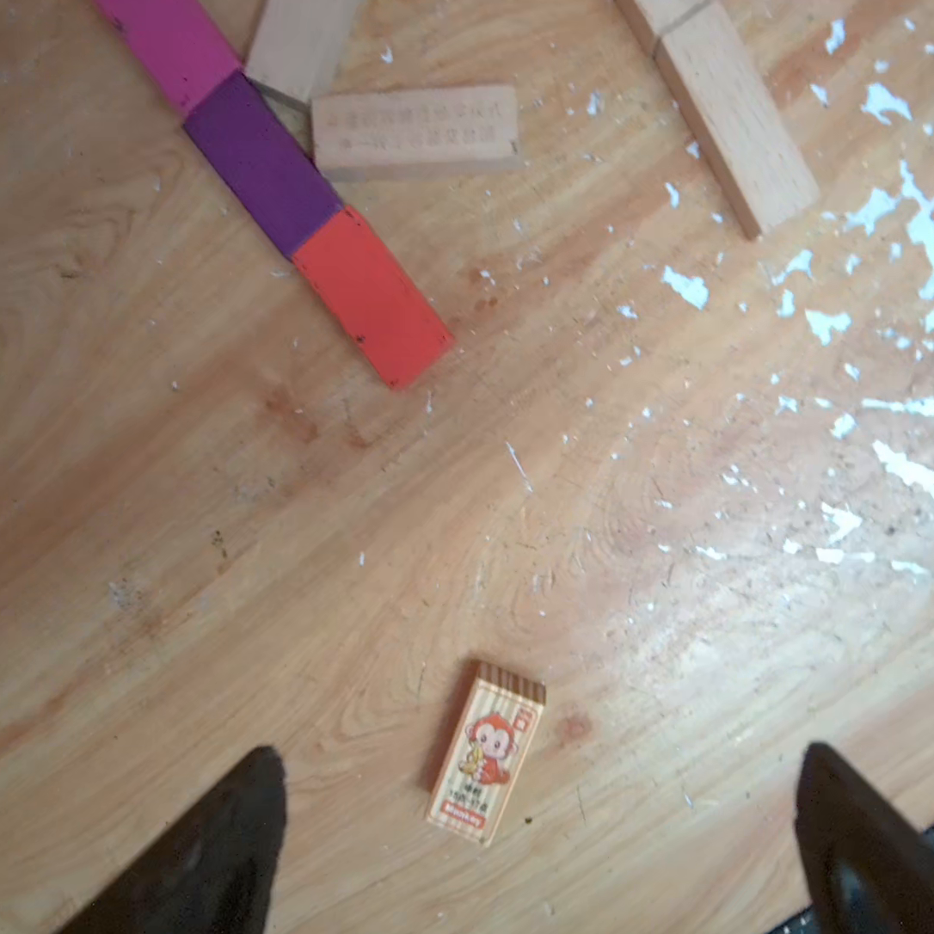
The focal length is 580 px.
> If the hand keeps moving straight where it points, how far until the fingertips are level with the magenta block @ 189,53? [cm]
Still 18.7 cm.
> aim check on the red block @ 367,290, tolerance 3 cm
(Y/N)
N
> Tell me how to nudge the arm so it's aiming right at the magenta block @ 189,53. [cm]
Approximately 12.9 cm to the left and 11.3 cm up.
> Forward distance along the gripper's pointing direction, fingertips to the red block @ 367,290? [cm]
The red block @ 367,290 is 15.5 cm ahead.
